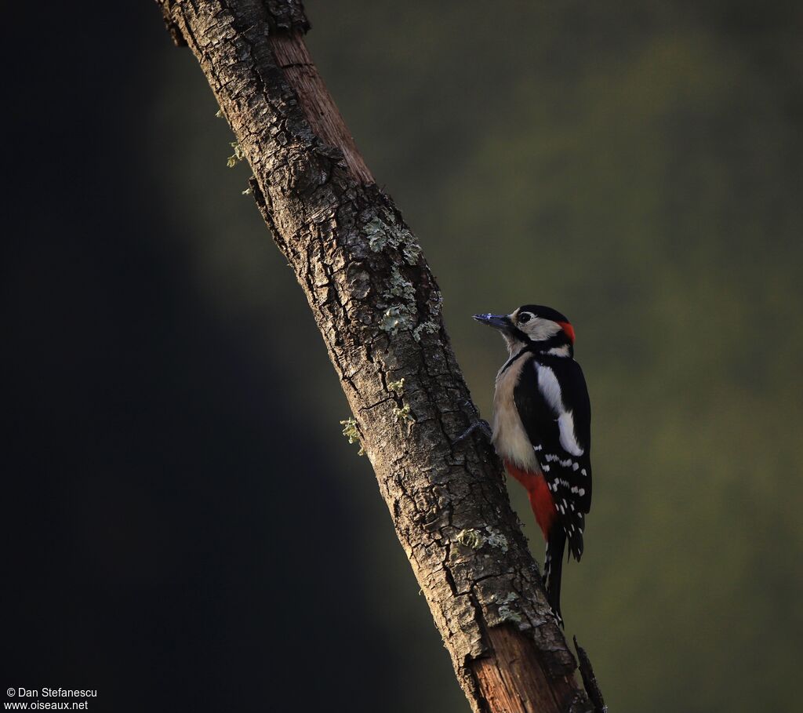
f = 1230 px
the woodpecker at (x=546, y=430) physical width: 6.2 cm
the woodpecker at (x=546, y=430) camera depth: 77.8 cm
